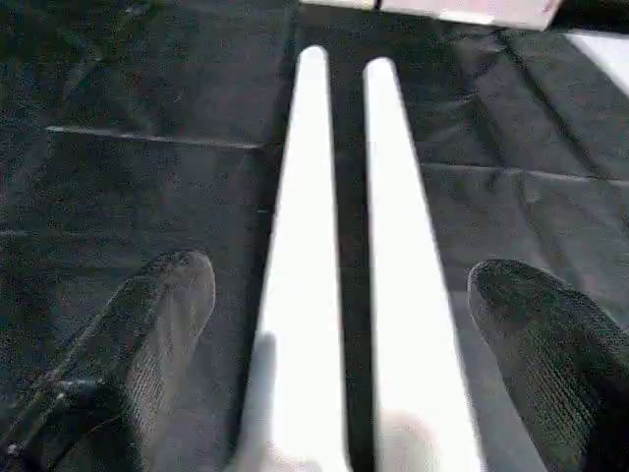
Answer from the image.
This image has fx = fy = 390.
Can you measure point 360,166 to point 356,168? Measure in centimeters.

0.4 centimeters

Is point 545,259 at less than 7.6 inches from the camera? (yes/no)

no

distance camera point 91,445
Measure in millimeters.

56 millimeters

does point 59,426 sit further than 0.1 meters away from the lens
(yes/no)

no

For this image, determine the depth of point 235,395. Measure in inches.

7.4 inches

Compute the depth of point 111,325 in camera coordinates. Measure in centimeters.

6.8 centimeters

